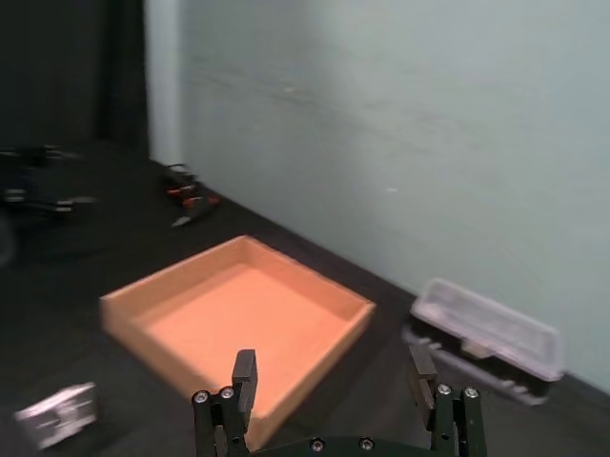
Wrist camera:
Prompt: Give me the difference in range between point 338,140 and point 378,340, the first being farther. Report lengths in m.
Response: Estimated 0.408 meters.

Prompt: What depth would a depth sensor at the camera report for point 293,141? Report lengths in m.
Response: Roughly 0.930 meters from the viewpoint.

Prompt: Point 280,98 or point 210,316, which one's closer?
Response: It looks like point 210,316 is nearer.

